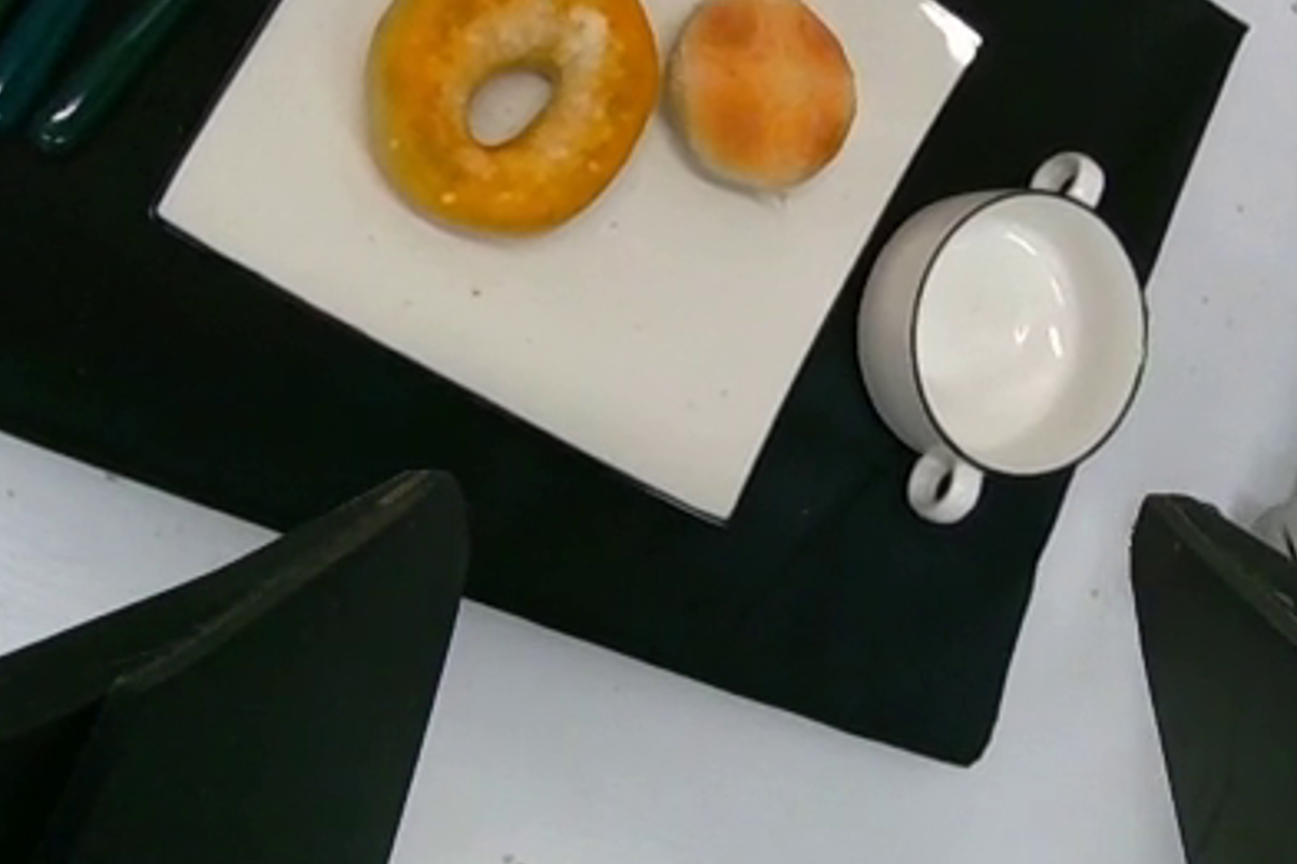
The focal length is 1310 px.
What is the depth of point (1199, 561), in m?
0.123
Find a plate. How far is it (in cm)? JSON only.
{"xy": [650, 332], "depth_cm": 45.5}
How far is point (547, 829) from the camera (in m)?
0.464
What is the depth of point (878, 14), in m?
0.486
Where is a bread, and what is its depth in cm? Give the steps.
Position in the image: (759, 77)
Edge pixels: (670, 89), (855, 89)
Apparent size = 855 - 670 = 185 px
Physical size ≈ 6.3 cm
Distance from the camera = focal length * physical size / apparent size = 1310 * 6.3 / 185 = 44.6 cm
